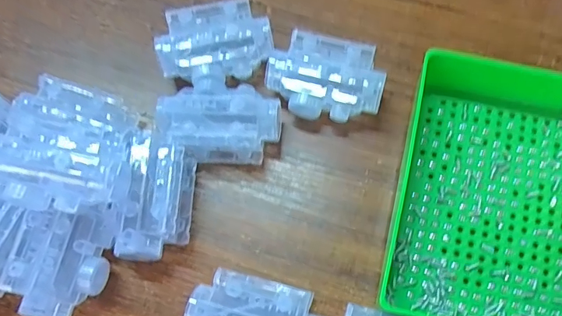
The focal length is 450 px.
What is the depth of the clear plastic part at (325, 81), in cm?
27.1
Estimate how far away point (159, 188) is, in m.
0.23
